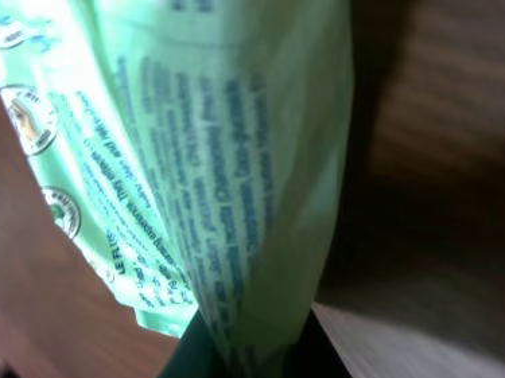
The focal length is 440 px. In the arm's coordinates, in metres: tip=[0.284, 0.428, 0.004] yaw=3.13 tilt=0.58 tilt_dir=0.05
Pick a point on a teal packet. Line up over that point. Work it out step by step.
Teal packet: at (160, 26)
Where the gripper would land: (290, 281)
Gap right in the image ≈ -0.004 m
Gap up in the image ≈ 0.064 m
Image right, in the arm's axes = (cos(yaw), sin(yaw)) = (cos(3.13), sin(3.13)) = (-1.000, 0.012)
Image up, in the arm's axes = (-sin(yaw), cos(yaw)) = (-0.012, -1.000)
Move = gap right × image right + gap up × image up = -0.004 × (-1.000, 0.012) + 0.064 × (-0.012, -1.000) = (0.003, -0.064) m
New position = tip + move = (0.284, 0.428) + (0.003, -0.064) = (0.287, 0.364) m
Length of the move = √(0.003² + (-0.064)²) = 0.064 m
Lined up already (within 0.02 m)? 0.064 ≥ 0.02, so no
